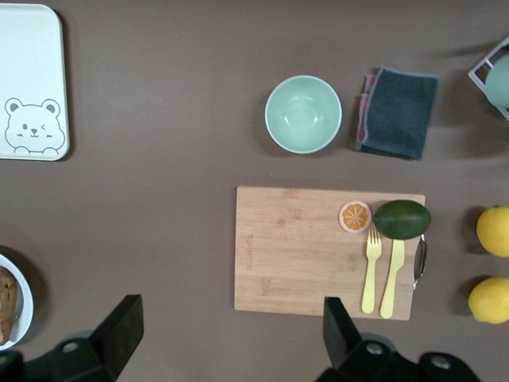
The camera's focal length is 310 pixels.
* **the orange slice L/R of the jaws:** Right
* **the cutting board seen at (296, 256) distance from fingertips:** 41 cm
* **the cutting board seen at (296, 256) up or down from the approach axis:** Down
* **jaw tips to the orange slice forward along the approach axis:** 38 cm
